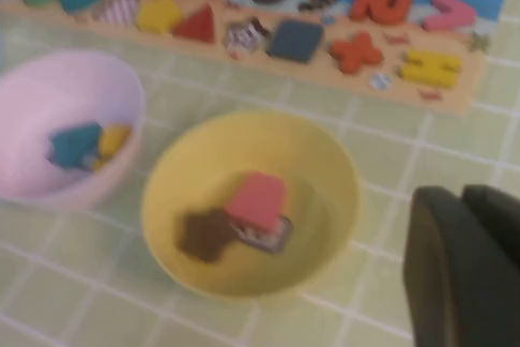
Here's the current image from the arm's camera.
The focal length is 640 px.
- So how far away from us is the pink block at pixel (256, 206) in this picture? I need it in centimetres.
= 38.6
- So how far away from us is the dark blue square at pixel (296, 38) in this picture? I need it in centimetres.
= 46.9
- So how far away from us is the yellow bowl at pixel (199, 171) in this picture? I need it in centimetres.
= 40.7
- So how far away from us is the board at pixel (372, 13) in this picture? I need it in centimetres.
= 46.6
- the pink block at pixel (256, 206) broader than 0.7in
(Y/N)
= Y
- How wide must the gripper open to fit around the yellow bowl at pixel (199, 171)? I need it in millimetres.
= 120
